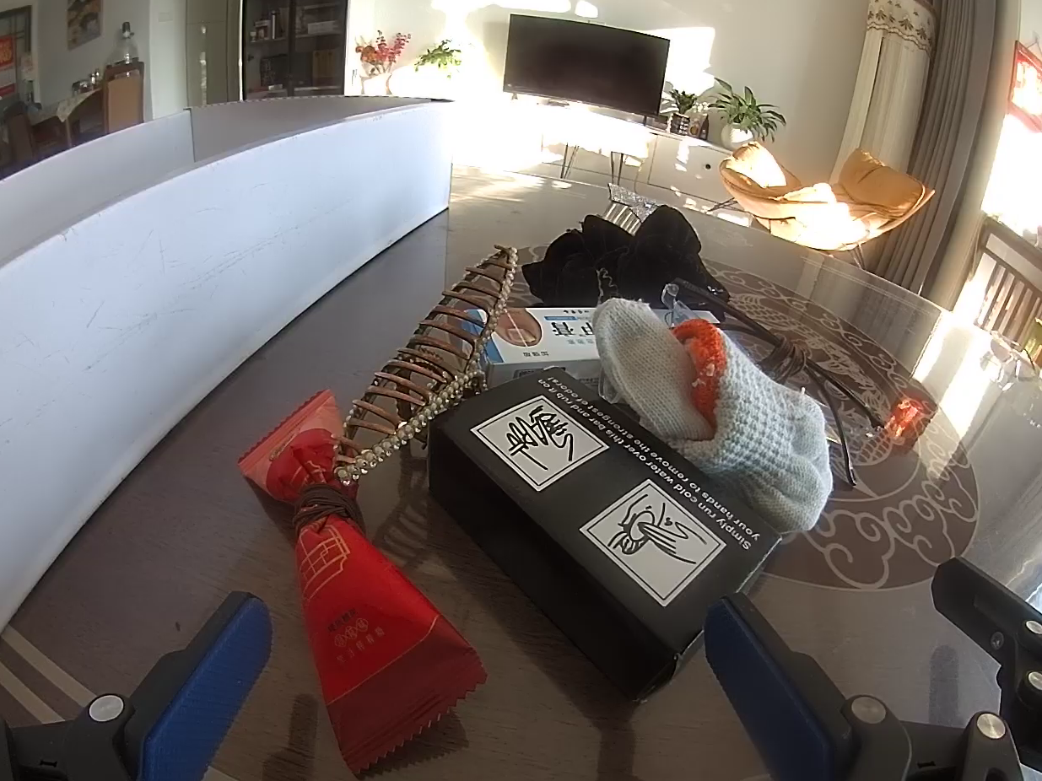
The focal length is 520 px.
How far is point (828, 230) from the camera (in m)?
1.481
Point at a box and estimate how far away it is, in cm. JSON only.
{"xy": [602, 524], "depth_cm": 13.8}
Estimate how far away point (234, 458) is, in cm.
20.6
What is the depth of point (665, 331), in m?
0.163
